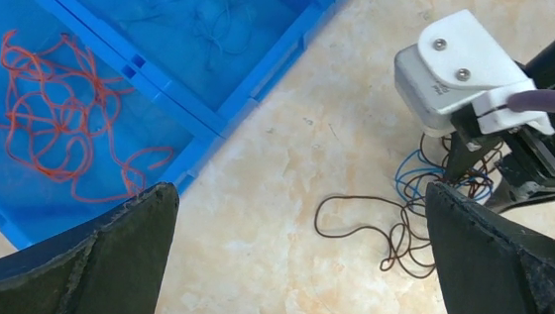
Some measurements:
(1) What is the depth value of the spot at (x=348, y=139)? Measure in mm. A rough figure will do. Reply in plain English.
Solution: 403 mm from the camera.
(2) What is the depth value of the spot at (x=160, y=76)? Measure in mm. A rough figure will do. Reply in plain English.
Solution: 314 mm from the camera.
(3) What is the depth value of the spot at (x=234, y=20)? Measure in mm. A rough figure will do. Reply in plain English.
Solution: 426 mm from the camera.
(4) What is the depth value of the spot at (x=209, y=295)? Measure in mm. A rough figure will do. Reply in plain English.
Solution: 405 mm from the camera.
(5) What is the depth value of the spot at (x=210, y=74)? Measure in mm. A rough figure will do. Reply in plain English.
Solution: 423 mm from the camera.
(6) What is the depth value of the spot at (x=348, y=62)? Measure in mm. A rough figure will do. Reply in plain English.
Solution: 410 mm from the camera.
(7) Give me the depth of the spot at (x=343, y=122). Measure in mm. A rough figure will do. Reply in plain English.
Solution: Its depth is about 405 mm.
